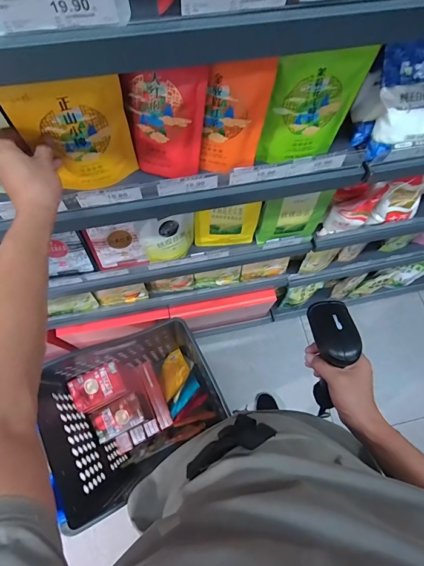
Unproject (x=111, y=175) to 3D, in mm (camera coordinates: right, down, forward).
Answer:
(-163, -174, 546)

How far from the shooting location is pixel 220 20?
324 millimetres

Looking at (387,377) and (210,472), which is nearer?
(210,472)

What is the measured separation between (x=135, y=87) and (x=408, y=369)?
163.8cm

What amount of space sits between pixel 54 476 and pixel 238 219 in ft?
2.387

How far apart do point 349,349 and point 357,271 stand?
0.845 meters

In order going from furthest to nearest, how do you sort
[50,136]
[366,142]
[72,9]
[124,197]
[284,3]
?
[366,142] > [124,197] > [50,136] > [284,3] > [72,9]

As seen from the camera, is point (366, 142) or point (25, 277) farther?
point (366, 142)

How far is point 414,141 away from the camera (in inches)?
22.55

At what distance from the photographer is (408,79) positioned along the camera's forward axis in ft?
1.742

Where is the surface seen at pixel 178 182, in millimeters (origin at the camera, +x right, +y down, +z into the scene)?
(-54, -162, 540)

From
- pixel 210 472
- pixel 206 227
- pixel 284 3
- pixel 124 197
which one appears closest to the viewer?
pixel 284 3

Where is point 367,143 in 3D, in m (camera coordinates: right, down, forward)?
(0.279, -0.248, 0.602)

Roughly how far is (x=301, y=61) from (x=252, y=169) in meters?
0.158

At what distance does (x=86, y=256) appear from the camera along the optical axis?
778mm

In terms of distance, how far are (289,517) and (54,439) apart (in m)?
0.747

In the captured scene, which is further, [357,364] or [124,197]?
[124,197]

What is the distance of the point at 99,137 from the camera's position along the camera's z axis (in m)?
0.481

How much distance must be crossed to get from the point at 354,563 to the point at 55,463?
0.764m

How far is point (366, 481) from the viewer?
1.051 feet

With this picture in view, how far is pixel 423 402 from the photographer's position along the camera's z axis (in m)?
1.536

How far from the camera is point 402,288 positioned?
1542mm

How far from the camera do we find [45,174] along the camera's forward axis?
0.415 meters
